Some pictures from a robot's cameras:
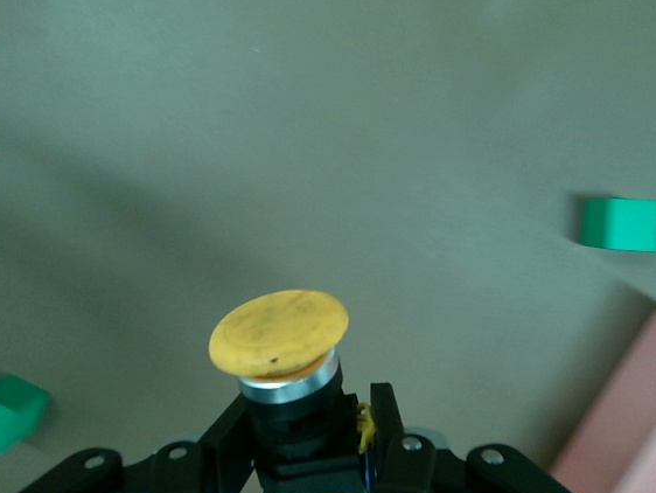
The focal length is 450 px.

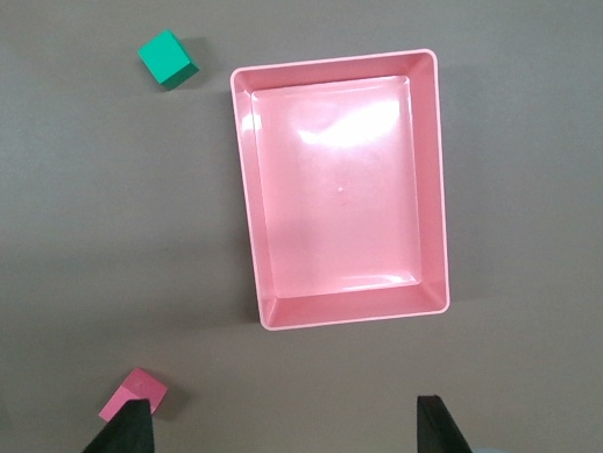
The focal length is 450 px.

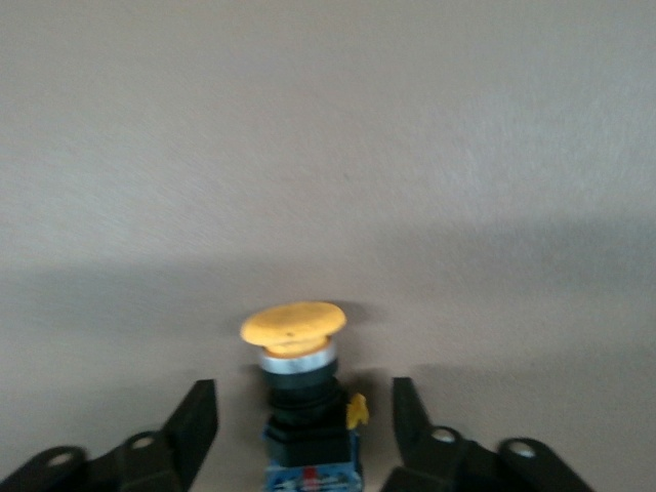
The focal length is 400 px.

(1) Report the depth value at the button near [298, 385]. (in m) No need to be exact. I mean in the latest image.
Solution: 0.15
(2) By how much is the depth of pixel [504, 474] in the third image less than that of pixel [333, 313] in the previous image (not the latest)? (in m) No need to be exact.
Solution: 0.50
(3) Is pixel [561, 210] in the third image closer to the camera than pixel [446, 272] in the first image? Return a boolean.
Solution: True
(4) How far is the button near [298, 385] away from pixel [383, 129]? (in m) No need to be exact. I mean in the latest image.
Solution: 0.11
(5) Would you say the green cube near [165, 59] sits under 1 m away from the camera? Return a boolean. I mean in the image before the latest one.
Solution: True
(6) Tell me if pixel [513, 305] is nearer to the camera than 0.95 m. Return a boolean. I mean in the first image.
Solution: True
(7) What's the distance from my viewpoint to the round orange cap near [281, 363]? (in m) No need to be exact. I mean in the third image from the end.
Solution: 0.12
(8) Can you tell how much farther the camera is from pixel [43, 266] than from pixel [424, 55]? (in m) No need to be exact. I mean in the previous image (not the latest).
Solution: 0.14
